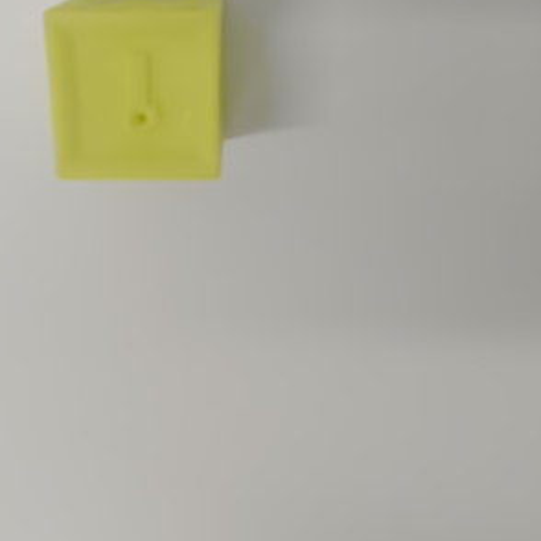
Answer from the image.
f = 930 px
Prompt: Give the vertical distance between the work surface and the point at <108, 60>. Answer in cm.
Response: 5.0 centimetres

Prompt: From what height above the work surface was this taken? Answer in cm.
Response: 34.3 centimetres

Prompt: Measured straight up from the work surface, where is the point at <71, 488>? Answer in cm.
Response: 0.0 centimetres

